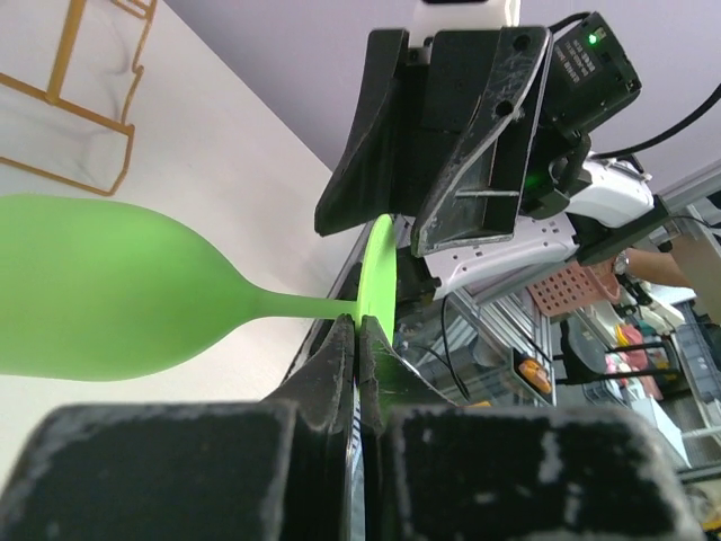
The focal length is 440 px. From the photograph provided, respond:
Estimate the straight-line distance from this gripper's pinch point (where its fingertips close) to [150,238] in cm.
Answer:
8.8

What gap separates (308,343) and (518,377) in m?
0.52

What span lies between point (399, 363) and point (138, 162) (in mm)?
516

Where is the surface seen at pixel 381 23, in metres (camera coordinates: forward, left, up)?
(0.682, -0.027, 0.389)

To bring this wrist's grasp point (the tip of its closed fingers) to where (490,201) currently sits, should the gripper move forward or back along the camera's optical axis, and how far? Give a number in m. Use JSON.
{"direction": "forward", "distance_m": 0.079}

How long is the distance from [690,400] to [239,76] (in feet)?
14.51

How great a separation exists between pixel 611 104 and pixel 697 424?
4312 mm

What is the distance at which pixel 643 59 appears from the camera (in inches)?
24.30

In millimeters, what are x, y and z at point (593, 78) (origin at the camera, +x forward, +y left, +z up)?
(263, -139, 117)

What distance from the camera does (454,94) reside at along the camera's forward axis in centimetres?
23.0

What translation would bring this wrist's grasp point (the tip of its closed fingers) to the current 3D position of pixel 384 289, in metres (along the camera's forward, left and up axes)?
(0.027, -0.011, 0.011)

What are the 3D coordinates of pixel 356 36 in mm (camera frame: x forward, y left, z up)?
(702, 12, 378)

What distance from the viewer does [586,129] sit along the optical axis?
0.30 m

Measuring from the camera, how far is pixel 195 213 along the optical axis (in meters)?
0.54

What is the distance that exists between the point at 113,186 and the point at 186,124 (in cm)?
16.7

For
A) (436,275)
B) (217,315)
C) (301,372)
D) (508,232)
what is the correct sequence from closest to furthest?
(301,372)
(217,315)
(508,232)
(436,275)

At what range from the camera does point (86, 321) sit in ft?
0.51

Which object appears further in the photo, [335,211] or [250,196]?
[250,196]

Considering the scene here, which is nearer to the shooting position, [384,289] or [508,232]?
[384,289]

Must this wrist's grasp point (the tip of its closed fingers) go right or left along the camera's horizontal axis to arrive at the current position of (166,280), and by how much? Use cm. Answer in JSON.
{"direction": "left", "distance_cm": 7.2}

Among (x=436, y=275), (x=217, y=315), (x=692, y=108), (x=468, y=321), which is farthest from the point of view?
(x=468, y=321)

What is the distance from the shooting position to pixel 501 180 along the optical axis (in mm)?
225

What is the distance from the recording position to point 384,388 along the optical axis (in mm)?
85

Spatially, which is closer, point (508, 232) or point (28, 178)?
point (508, 232)

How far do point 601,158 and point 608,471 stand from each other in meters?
0.46

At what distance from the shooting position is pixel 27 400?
1.103 ft

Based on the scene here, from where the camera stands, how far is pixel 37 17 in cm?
51.0
